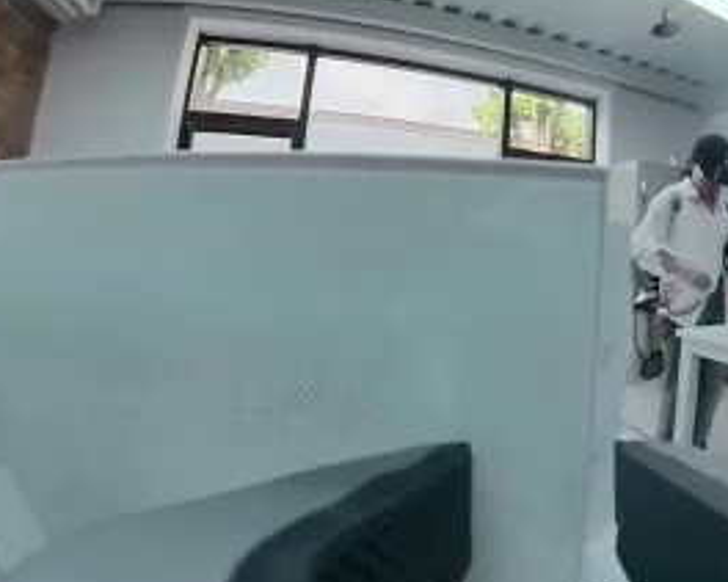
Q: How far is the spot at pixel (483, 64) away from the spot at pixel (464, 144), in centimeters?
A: 69.0
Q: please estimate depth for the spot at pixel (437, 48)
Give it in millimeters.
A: 2916
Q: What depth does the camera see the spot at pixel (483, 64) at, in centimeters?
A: 301.8
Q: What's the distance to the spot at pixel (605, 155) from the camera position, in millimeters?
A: 3108
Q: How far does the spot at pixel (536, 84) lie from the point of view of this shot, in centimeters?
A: 316.5
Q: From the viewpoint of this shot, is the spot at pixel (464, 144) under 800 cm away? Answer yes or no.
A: Yes
